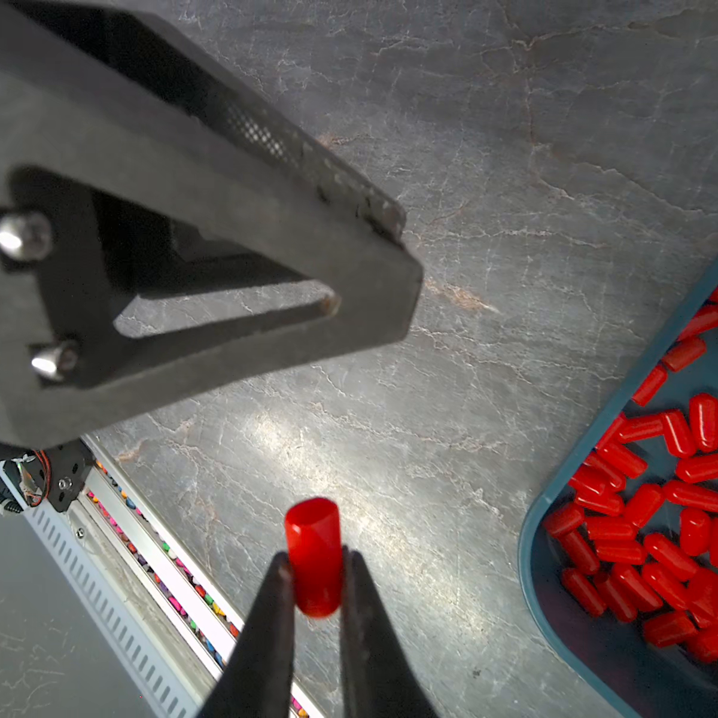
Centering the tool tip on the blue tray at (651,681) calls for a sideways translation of 16.8 centimeters right.
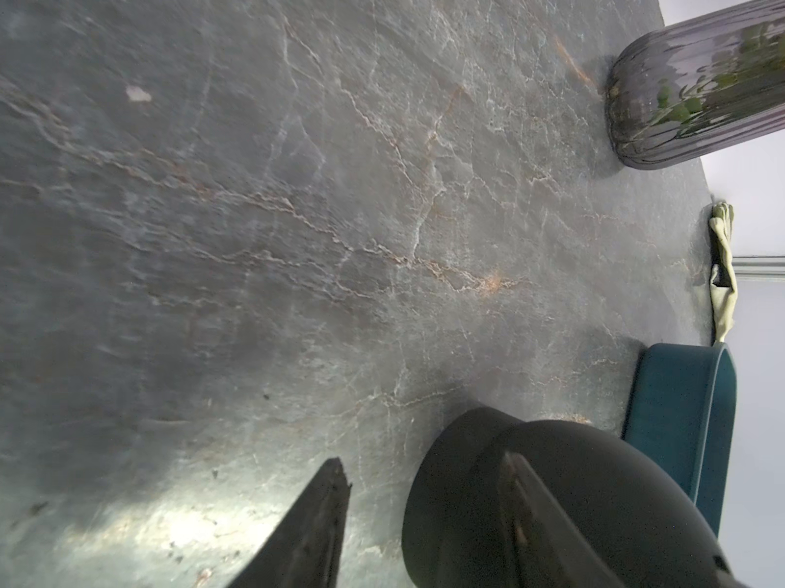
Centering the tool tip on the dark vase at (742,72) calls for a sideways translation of 22.3 centimeters right.
